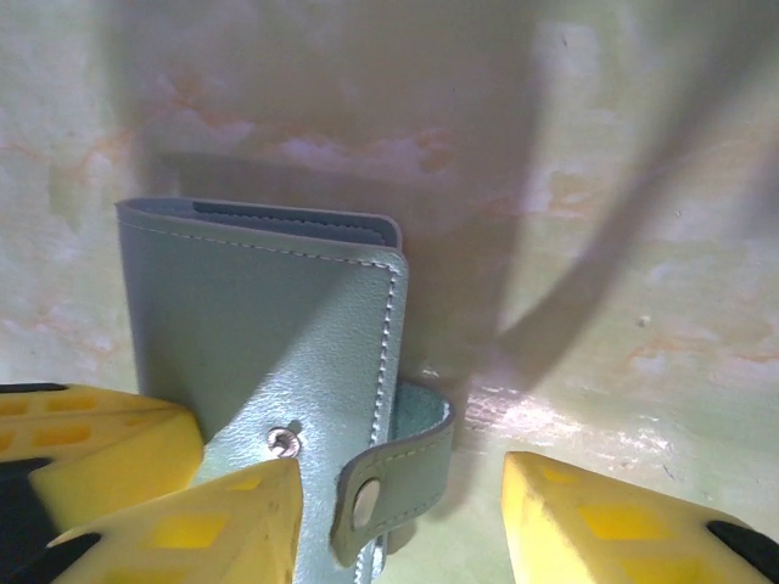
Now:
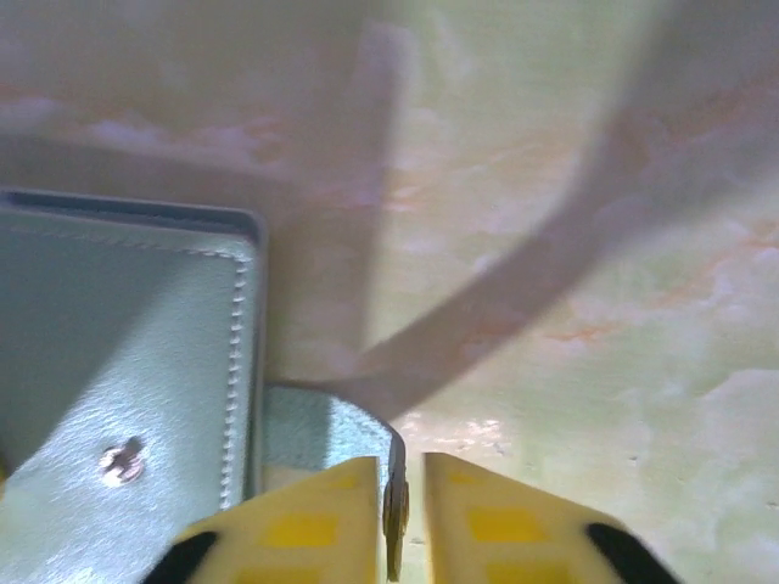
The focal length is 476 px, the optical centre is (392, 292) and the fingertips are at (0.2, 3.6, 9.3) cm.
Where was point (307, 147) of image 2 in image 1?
[475, 155]
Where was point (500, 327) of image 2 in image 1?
[680, 343]
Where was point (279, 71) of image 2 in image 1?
[450, 81]
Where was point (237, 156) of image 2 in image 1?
[406, 166]
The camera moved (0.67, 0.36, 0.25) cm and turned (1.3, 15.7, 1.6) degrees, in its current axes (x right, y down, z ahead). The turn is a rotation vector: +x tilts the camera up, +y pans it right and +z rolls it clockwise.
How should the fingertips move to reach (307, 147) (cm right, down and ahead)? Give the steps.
Same point in image 1: (475, 155)
Lens distortion: small
With the camera's turn undone = (475, 155) rotated by (-1.3, -15.7, -1.6) degrees = (340, 167)
Shift in x = 340 - 307 = 33 px
Pixels from centre = 340 - 392 = -52 px
Depth = (focal length * move right - pixels from centre * move ahead) / shift = (476 * 0.67 - (-52) * 0.25) / 33 = (318.92 - (-13)) / 33 = 331.92 / 33 = 10.1 cm
Right of the camera = (x - centre x) * depth / focal length = (307 - 392) * 10.1 / 476 = -1.8 cm
Down from the camera = (y - centre y) * depth / focal length = (147 - 292) * 10.1 / 476 = -3.1 cm
Offset = (right, down, depth) - fingertips = (-1.8, -3.1, 10.1) - (0.2, 3.6, 9.3) = (-2.0, -6.7, 0.8) cm
Between the fingers? no
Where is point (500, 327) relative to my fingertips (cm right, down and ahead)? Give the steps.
Same point in image 1: (680, 343)
Lens distortion: small, but the shift is too small to rely on once the turn is undone
Depth by eye ~ 10.9 cm
Right of the camera = (x - centre x) * depth / focal length = (500 - 392) * 10.9 / 476 = 2.5 cm
Down from the camera = (y - centre y) * depth / focal length = (327 - 292) * 10.9 / 476 = 0.8 cm
Offset = (right, down, depth) - fingertips = (2.5, 0.8, 10.9) - (0.2, 3.6, 9.3) = (2.3, -2.8, 1.6) cm
Between the fingers? no
